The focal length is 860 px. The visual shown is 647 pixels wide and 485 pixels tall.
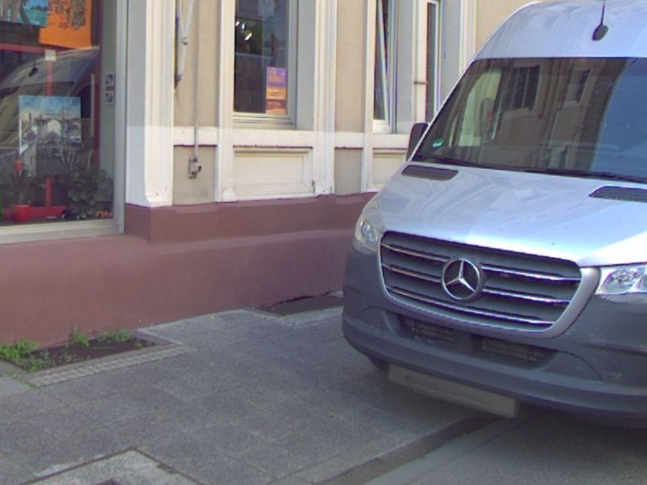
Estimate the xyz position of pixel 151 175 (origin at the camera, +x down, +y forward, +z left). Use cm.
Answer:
(-49, 651, 132)

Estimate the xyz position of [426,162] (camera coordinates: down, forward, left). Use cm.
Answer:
(-49, 560, -62)

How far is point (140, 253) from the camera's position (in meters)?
6.27

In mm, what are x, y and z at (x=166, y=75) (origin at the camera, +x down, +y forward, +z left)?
(-1240, 6517, 1207)

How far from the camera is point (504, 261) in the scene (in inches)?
179

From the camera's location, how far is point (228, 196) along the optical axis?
282 inches

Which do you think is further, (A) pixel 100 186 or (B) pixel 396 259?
(A) pixel 100 186

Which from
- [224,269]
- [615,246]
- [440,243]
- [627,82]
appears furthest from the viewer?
[224,269]

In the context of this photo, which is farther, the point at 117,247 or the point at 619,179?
the point at 117,247

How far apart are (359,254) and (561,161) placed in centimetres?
125

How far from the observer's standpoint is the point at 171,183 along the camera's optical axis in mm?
6588

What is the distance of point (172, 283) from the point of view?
6.48 meters

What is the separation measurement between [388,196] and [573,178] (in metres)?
0.99

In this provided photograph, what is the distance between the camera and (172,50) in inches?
255

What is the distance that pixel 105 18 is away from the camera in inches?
256

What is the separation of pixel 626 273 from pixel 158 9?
3728mm

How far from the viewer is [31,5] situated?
610 centimetres

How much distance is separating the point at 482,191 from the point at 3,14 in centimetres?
355

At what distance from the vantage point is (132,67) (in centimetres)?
642

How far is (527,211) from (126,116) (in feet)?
10.4

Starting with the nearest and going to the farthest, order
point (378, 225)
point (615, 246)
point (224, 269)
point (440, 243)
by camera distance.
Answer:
1. point (615, 246)
2. point (440, 243)
3. point (378, 225)
4. point (224, 269)

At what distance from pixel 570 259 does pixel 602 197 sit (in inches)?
17.3

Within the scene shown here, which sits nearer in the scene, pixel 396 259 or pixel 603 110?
pixel 396 259
